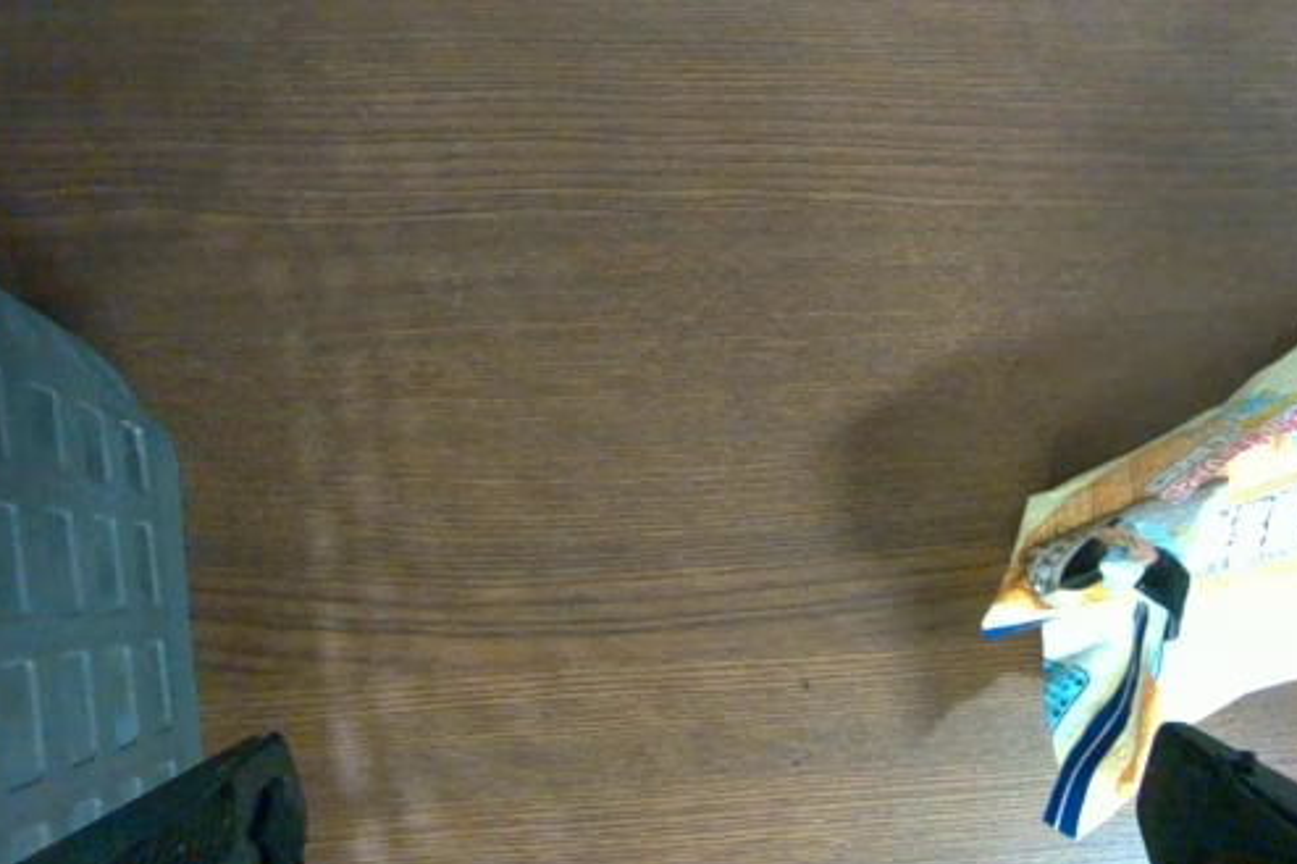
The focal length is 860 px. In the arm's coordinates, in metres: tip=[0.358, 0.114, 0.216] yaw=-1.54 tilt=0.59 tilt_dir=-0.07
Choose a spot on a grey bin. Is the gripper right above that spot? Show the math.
Grey bin: at (38, 652)
Where the gripper would land: (685, 645)
Error right in the image: about -0.165 m
Error up in the image: about 0.004 m
Image right, in the arm's axes = (cos(yaw), sin(yaw)) = (cos(-1.54), sin(-1.54)) = (0.031, -1.000)
Image up, in the arm's axes = (-sin(yaw), cos(yaw)) = (1.000, 0.031)
Move = error right * image right + error up * image up = -0.165 * (0.031, -1.000) + 0.004 * (1.000, 0.031) = (-0.001, 0.165) m
Goal = tip + move = (0.358, 0.114) + (-0.001, 0.165) = (0.357, 0.279) m
Length of the move = sqrt((-0.001)^2 + 0.165^2) = 0.165 m
Lined up (within 0.02 m)? 0.165 >= 0.02, so no
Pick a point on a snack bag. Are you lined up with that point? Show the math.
Snack bag: at (1253, 560)
Where the gripper would land: (685, 645)
Error right in the image: about 0.199 m
Error up in the image: about 0.032 m
Image right, in the arm's axes = (cos(yaw), sin(yaw)) = (cos(-1.54), sin(-1.54)) = (0.031, -1.000)
Image up, in the arm's axes = (-sin(yaw), cos(yaw)) = (1.000, 0.031)
Move = error right * image right + error up * image up = 0.199 * (0.031, -1.000) + 0.032 * (1.000, 0.031) = (0.038, -0.198) m
Goal = tip + move = (0.358, 0.114) + (0.038, -0.198) = (0.396, -0.084) m
Length of the move = sqrt(0.038^2 + (-0.198)^2) = 0.202 m
Lined up (within 0.02 m)? 0.202 >= 0.02, so no
